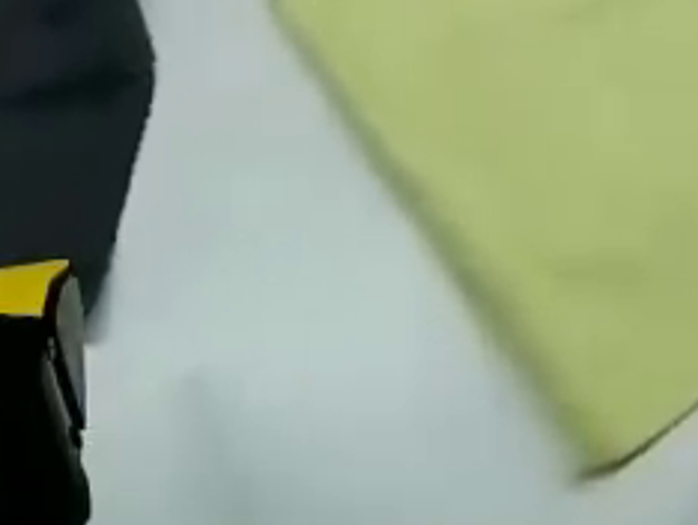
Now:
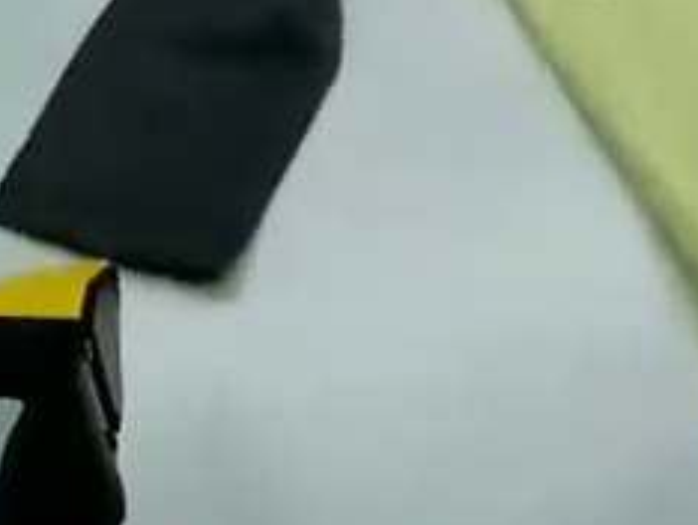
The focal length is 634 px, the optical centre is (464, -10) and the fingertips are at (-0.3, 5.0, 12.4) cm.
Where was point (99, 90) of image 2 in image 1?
out of view
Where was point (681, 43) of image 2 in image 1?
[481, 26]
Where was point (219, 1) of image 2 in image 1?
[35, 52]
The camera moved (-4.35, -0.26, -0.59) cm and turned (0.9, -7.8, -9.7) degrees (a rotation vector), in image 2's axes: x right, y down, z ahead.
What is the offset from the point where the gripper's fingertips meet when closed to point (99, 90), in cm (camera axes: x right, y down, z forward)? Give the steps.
Same point in image 1: out of view, so can't triangulate
Depth by eye: about 19.6 cm
Right of the camera: about -12.9 cm
Down from the camera: about 3.5 cm
From the fingertips = (right, down, depth) - fingertips = (-12.9, 3.5, 19.6) - (-0.3, 5.0, 12.4) = (-12.6, -1.5, 7.2) cm
Would closing now pinch that exact spot? no
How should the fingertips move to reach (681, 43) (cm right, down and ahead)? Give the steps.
Same point in image 1: (481, 26)
Lens distortion: too large to triangulate
Depth by eye: about 25.7 cm
Right of the camera: about 9.2 cm
Down from the camera: about 2.2 cm
From the fingertips = (right, down, depth) - fingertips = (9.2, 2.2, 25.7) - (-0.3, 5.0, 12.4) = (9.5, -2.8, 13.3) cm
Would closing now pinch that exact spot? no
